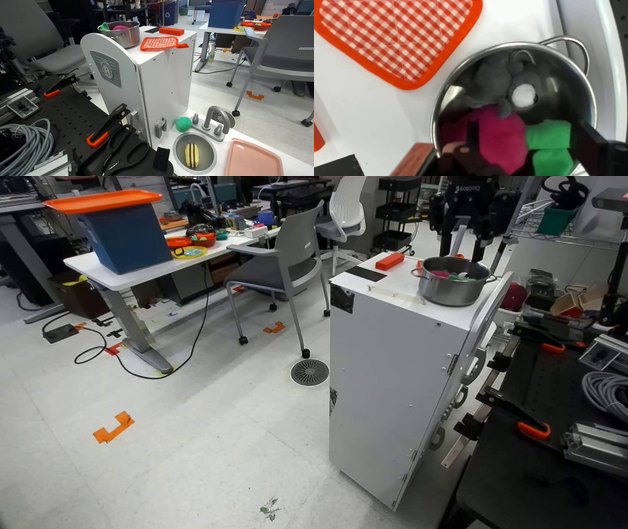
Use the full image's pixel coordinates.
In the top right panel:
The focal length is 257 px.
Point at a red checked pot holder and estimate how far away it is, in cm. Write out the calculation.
Position in the image: (398, 26)
Opposite edges: (320, 35), (466, 35)
Span in the image = 466 - 320 = 146 px
Actual span ~ 11.5 cm
Depth = focal length * actual span / span in the image = 257 * 11.5 / 146 = 20.2 cm
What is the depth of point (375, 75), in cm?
21.7
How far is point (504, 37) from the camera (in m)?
0.227
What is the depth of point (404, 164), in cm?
10.9
